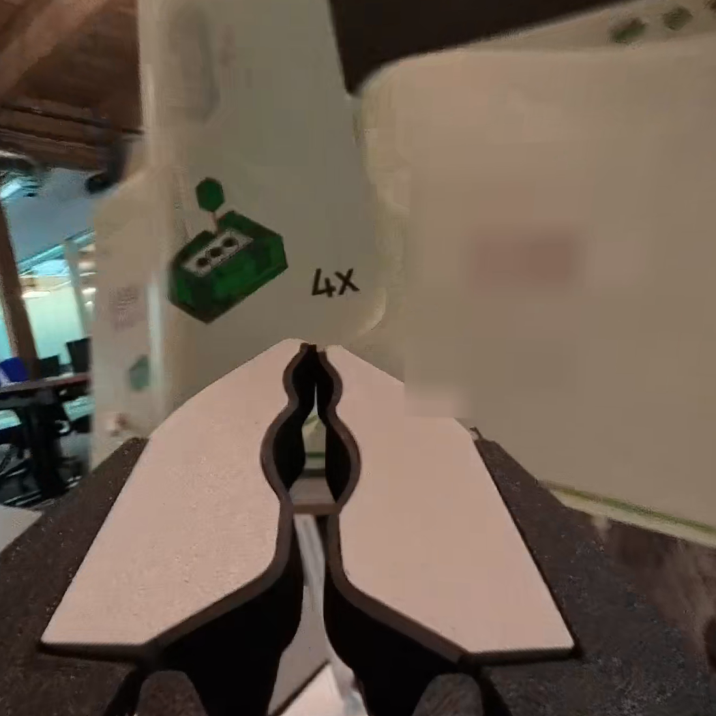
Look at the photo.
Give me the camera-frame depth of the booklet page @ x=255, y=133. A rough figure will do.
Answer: 186 millimetres.
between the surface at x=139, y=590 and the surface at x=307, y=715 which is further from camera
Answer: Farther: the surface at x=307, y=715
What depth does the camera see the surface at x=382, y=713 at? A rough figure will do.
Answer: 285 millimetres, roughly.
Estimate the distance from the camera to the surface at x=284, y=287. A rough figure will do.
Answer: It's about 214 millimetres away.
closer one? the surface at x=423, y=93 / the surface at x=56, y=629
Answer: The surface at x=56, y=629, by the look of it.
